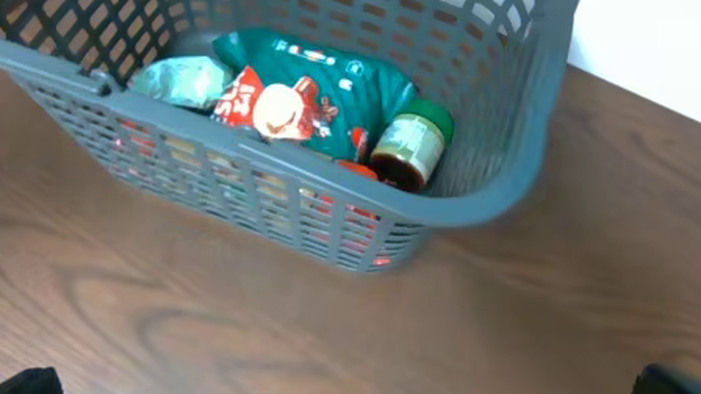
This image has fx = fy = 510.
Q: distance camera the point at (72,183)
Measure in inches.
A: Around 23.4 in.
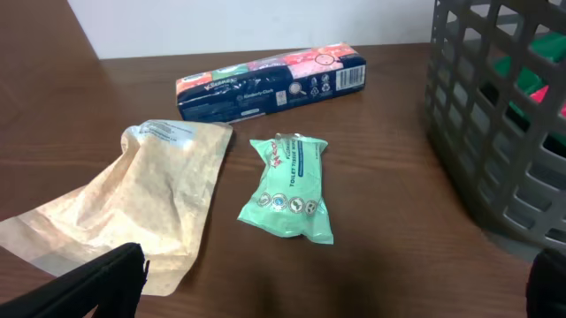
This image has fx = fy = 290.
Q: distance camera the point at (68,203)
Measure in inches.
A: Around 10.0 in.
